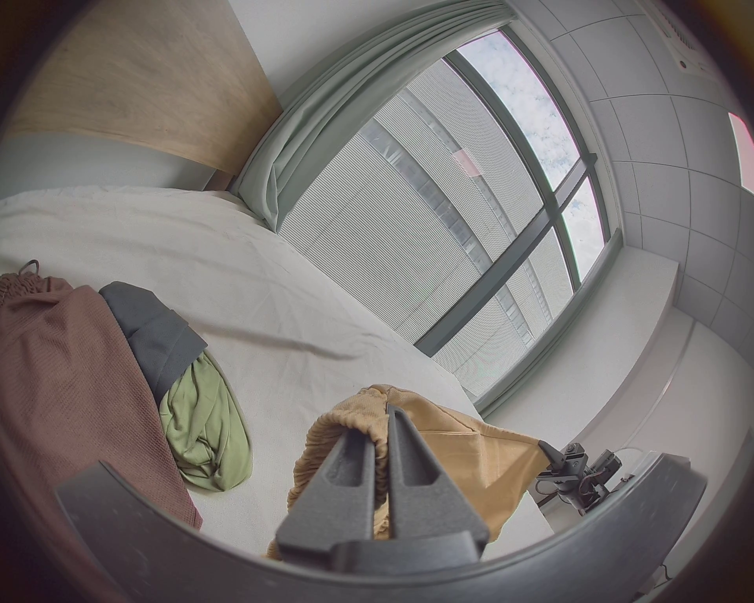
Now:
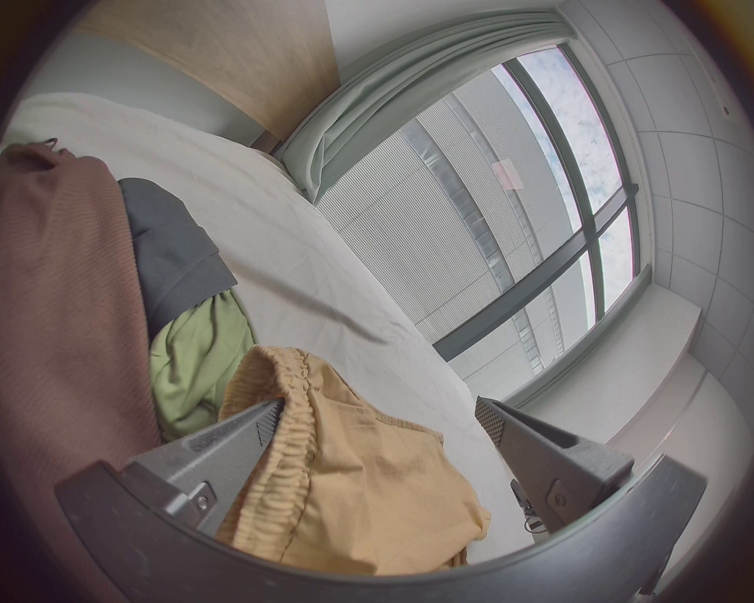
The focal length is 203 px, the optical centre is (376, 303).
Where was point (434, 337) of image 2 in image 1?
[419, 333]
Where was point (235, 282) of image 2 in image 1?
[205, 344]
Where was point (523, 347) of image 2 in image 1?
[512, 325]
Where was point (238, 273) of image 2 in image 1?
[208, 332]
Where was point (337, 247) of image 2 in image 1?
[305, 270]
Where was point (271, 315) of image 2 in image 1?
[241, 361]
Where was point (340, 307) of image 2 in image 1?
[306, 334]
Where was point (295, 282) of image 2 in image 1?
[260, 323]
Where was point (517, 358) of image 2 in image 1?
[507, 336]
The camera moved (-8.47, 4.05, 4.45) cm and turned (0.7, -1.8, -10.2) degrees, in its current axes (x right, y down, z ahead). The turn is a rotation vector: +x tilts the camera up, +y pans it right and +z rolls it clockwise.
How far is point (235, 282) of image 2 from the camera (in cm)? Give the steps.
Match in image 1: (205, 344)
Lens distortion: too large to triangulate
Depth by eye ≈ 18.0 cm
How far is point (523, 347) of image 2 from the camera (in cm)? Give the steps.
Match in image 1: (512, 325)
Lens distortion: too large to triangulate
Depth by eye ≈ 143.5 cm
